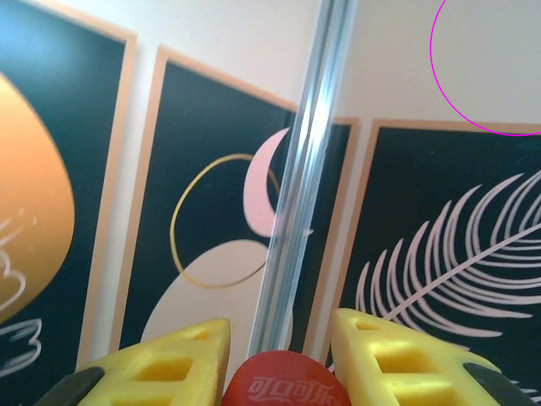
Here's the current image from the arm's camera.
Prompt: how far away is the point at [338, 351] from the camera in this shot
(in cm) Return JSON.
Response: {"estimate_cm": 7.9}

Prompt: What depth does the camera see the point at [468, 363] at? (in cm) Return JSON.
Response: {"estimate_cm": 6.2}

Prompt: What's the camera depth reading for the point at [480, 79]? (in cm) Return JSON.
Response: {"estimate_cm": 36.3}

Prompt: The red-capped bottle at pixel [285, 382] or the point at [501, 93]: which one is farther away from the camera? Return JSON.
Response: {"estimate": "point at [501, 93]"}

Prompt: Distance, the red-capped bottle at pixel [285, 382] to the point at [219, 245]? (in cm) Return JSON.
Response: {"estimate_cm": 37.8}

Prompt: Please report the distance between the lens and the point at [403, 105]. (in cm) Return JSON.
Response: {"estimate_cm": 42.0}

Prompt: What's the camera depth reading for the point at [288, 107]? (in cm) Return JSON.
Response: {"estimate_cm": 47.9}

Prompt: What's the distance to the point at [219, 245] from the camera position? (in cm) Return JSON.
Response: {"estimate_cm": 44.6}

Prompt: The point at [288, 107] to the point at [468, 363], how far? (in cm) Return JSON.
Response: {"estimate_cm": 45.1}

